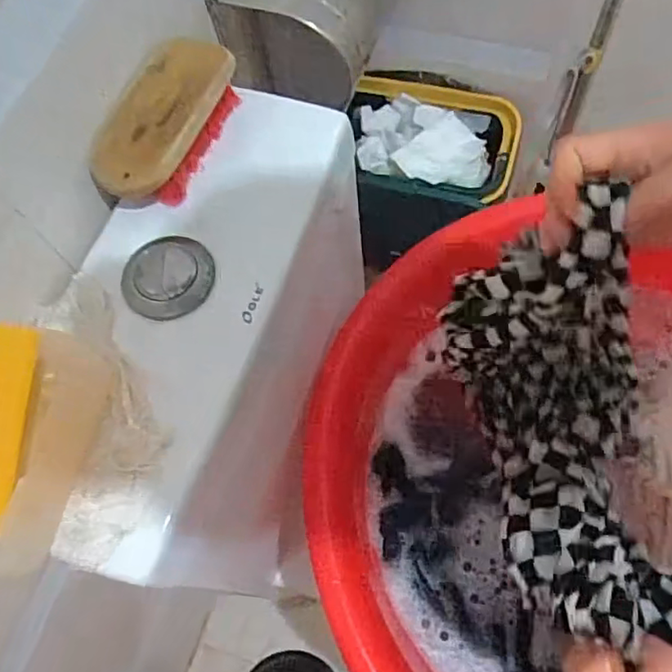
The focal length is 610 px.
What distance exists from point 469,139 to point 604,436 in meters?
0.44

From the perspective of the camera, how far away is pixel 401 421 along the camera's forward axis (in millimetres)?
582

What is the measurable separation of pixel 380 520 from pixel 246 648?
0.57 metres

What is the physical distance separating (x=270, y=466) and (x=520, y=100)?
0.64 meters

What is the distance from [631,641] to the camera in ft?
0.96

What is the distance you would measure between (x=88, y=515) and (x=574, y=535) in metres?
0.27

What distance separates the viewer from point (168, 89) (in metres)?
0.41

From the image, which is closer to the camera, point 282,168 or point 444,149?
point 282,168

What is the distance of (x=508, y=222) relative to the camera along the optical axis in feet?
1.84

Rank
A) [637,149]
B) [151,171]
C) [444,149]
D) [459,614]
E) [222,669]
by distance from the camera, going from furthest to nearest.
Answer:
[222,669]
[444,149]
[459,614]
[151,171]
[637,149]

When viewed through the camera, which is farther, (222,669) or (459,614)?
(222,669)

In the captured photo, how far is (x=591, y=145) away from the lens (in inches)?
11.92

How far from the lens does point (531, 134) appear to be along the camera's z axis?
0.88m

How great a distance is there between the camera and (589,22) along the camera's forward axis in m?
0.88

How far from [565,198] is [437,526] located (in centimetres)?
33.7

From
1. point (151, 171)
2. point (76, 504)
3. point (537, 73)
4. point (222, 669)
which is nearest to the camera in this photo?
point (76, 504)

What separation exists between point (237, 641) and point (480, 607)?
1.938ft

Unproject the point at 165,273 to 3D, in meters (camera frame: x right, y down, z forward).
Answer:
(-0.105, -0.038, 0.374)

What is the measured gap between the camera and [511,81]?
804mm

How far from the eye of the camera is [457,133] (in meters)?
0.73

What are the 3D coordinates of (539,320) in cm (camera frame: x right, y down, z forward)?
(11.6, -0.9, 34.3)

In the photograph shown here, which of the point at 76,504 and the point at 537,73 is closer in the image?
the point at 76,504

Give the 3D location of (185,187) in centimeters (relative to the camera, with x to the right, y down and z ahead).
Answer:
(-10.0, -9.9, 40.7)
